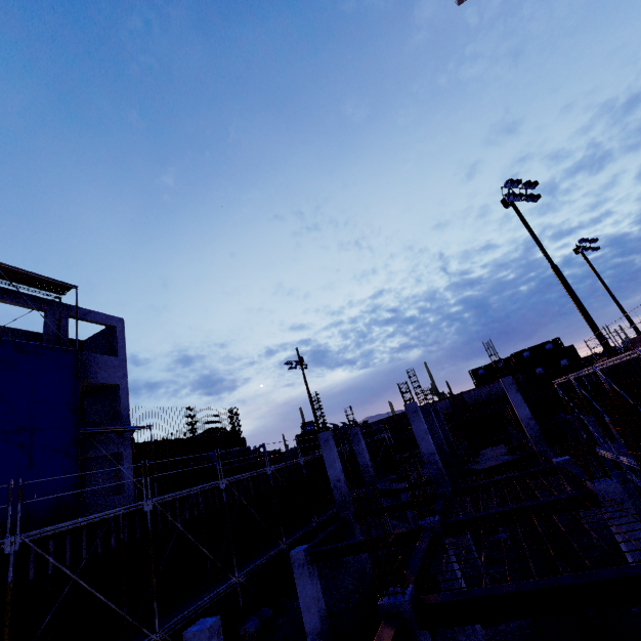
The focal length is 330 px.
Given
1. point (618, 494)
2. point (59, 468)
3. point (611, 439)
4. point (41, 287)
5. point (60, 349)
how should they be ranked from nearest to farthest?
1. point (618, 494)
2. point (59, 468)
3. point (60, 349)
4. point (41, 287)
5. point (611, 439)

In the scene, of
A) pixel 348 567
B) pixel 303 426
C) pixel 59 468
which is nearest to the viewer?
pixel 59 468

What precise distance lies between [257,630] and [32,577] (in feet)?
31.4

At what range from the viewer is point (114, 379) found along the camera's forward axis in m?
20.0

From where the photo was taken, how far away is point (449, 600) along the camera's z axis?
5857mm

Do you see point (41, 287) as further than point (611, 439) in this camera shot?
No

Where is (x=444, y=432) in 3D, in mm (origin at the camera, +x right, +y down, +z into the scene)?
(9255, 8336, 24301)

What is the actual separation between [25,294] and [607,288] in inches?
1771

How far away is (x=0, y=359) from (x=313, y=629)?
53.3 ft

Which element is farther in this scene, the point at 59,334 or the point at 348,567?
the point at 348,567

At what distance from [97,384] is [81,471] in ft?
18.8

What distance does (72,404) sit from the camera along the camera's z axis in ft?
51.2

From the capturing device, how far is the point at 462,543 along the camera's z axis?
46.1 feet

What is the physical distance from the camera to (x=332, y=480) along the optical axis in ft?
55.8

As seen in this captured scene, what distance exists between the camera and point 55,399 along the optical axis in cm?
1509

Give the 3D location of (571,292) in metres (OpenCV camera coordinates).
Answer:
(14.09, -1.56, 18.38)

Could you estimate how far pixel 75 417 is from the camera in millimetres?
15505

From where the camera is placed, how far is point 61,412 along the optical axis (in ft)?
49.5

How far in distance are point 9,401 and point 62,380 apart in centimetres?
226

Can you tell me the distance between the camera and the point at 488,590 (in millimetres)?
5785

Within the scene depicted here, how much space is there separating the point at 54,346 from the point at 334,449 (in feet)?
49.3

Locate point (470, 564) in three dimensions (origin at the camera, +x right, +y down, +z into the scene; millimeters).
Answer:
(6323, 10281, 13756)

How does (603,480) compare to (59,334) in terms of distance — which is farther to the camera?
(59,334)
